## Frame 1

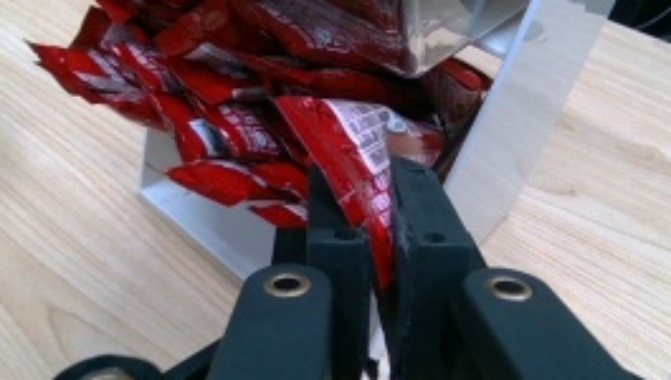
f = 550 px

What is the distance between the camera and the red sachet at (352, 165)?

That's 0.097 m.

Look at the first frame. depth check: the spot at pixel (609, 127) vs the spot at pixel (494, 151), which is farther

The spot at pixel (609, 127) is further.

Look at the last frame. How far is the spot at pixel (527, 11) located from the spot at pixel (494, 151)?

Estimated: 0.056 m.

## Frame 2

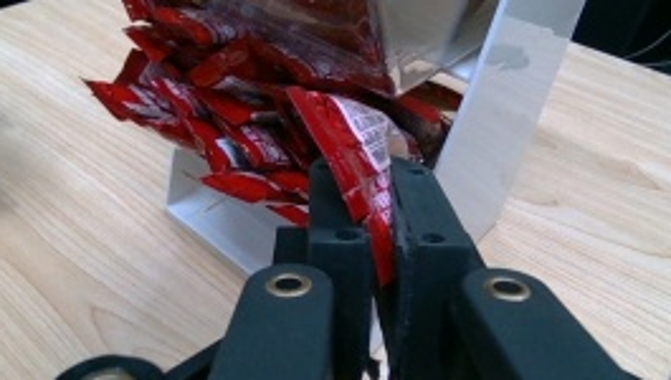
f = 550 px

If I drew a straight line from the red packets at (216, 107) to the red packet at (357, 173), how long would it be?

Just about 0.104 m.

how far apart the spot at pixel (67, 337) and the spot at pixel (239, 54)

Around 0.150 m.

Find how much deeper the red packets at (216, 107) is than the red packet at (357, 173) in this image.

0.090 m more distance.

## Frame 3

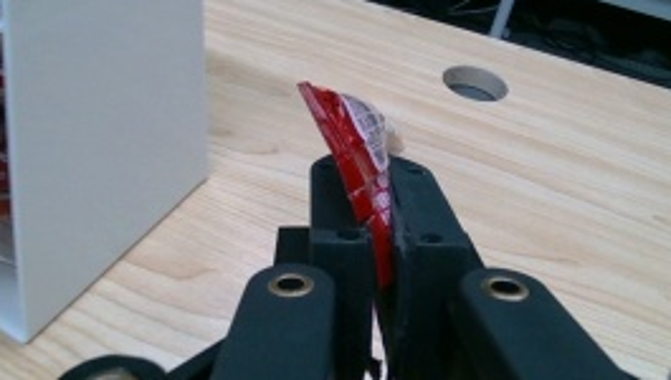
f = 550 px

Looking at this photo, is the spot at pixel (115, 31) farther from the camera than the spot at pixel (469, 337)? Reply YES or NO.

YES

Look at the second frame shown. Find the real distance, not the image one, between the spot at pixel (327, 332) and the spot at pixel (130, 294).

Approximately 0.215 m.

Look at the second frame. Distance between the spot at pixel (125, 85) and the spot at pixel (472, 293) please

About 0.189 m, straight-line.

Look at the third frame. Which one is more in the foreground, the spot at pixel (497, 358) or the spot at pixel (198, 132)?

The spot at pixel (497, 358) is in front.

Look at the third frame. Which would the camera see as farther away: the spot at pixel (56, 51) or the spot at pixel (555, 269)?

The more distant is the spot at pixel (555, 269).

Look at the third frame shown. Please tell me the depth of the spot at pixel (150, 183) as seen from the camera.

The depth is 0.256 m.

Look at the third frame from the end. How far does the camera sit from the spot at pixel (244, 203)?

Maybe 0.140 m.

